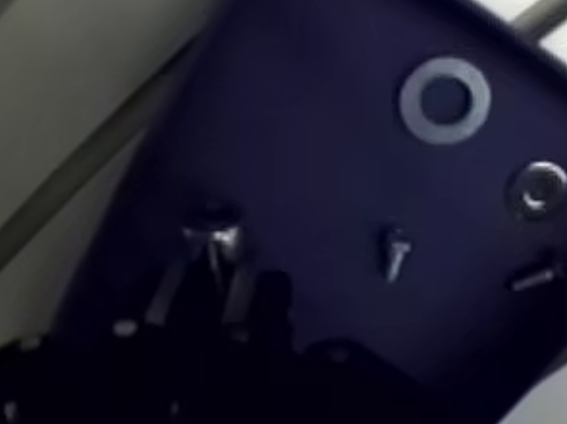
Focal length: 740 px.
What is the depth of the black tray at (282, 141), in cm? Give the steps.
Actual size ≈ 12.5 cm
Edge pixels: (169, 107), (565, 343)
Size in the image = √((565 − 169)² + (343 − 107)²) = 461 px
Depth = focal length × actual size / size in the image = 740 × 12.5 / 461 = 20.1 cm
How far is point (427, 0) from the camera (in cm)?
17.5
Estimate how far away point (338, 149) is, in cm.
19.2
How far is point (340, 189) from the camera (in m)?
0.20
